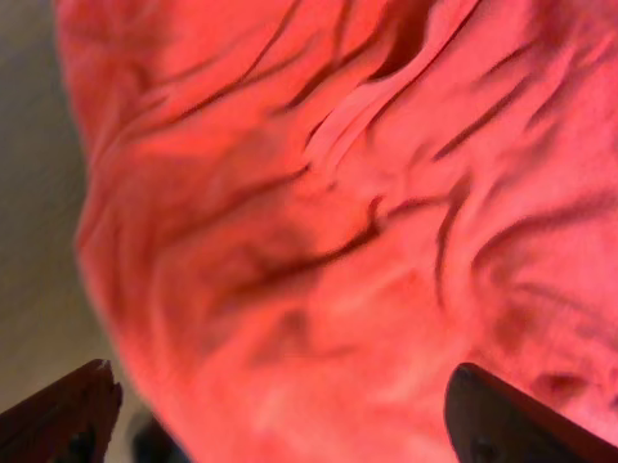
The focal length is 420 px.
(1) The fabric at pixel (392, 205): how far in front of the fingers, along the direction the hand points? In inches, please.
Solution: around 3.3 inches
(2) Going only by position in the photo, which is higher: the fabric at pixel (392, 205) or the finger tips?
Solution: the fabric at pixel (392, 205)
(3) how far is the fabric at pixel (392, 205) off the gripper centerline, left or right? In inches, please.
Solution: right by 1.7 inches
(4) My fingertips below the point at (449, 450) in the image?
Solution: no
